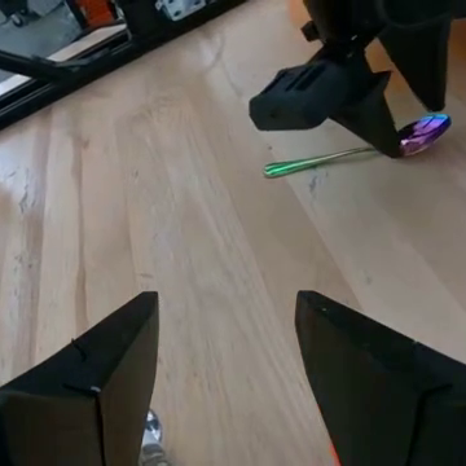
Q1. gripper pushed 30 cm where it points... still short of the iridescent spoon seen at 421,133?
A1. No

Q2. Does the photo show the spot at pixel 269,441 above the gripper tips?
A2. No.

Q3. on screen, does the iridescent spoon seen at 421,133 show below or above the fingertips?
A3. The iridescent spoon seen at 421,133 appears above the fingertips in the camera image.

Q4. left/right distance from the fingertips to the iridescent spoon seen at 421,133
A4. Around 15.3 cm to the right.

